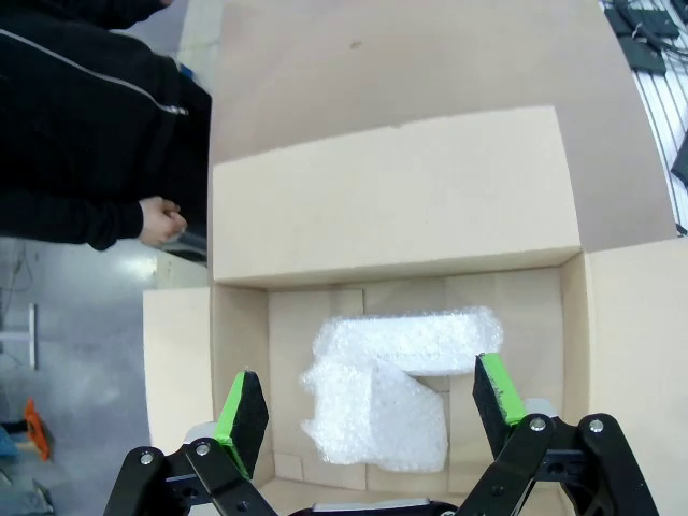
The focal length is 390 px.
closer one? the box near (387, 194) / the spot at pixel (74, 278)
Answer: box near (387, 194)
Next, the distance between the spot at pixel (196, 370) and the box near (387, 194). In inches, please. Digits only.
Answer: 10.4
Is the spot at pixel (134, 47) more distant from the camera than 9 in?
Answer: yep
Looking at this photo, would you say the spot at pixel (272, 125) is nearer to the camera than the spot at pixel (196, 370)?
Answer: nope
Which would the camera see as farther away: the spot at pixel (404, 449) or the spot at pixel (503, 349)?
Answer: spot at pixel (503, 349)
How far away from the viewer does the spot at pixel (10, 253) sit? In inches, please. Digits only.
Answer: 98.9
